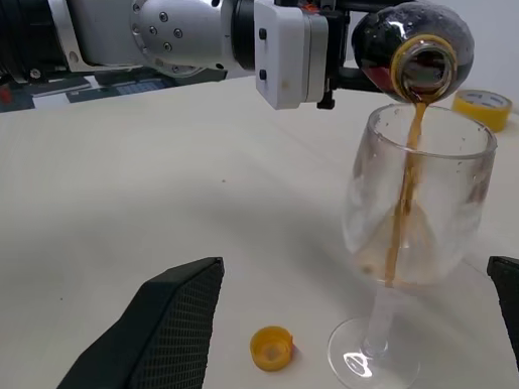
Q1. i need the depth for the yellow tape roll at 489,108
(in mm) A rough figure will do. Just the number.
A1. 584

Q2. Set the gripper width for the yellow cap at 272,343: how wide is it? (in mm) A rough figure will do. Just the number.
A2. 30

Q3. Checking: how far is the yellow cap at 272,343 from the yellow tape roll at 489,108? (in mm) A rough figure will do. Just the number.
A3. 488

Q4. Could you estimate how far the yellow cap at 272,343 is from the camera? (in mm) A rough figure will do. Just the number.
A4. 295

